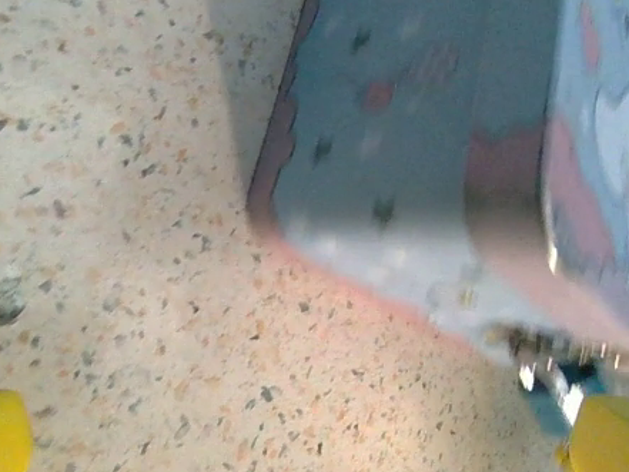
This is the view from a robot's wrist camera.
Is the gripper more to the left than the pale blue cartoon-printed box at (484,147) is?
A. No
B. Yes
B. Yes

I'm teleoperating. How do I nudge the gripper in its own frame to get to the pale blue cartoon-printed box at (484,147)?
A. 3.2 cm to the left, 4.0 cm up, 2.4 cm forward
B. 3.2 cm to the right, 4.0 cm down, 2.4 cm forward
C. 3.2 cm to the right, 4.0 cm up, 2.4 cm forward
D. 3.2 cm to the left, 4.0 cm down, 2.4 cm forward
C. 3.2 cm to the right, 4.0 cm up, 2.4 cm forward

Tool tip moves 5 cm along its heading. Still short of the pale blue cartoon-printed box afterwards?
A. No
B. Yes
A. No

